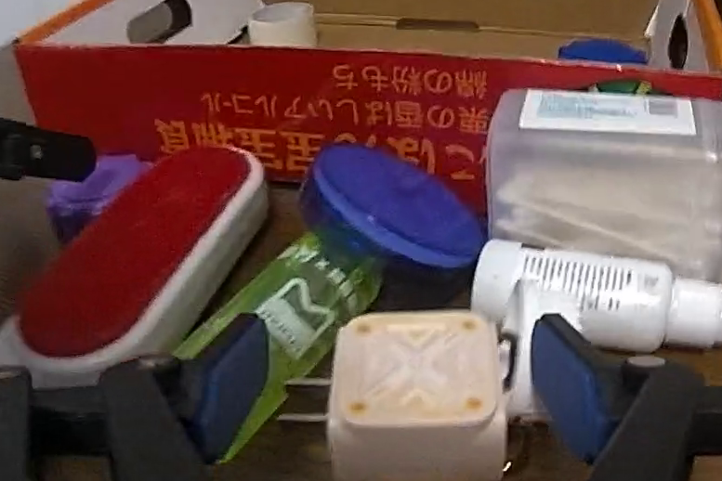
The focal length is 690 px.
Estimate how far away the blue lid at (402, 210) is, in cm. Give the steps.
Real span ≈ 6.3 cm
Edges: (319, 155), (476, 259)
Apparent span = √((476 − 319)² + (259 − 155)²) = 188 px
Distance = focal length × real span ÷ apparent span = 690 × 6.3 ÷ 188 = 23.1 cm
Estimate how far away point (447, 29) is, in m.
0.474
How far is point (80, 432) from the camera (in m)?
0.083
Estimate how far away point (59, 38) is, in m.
0.331
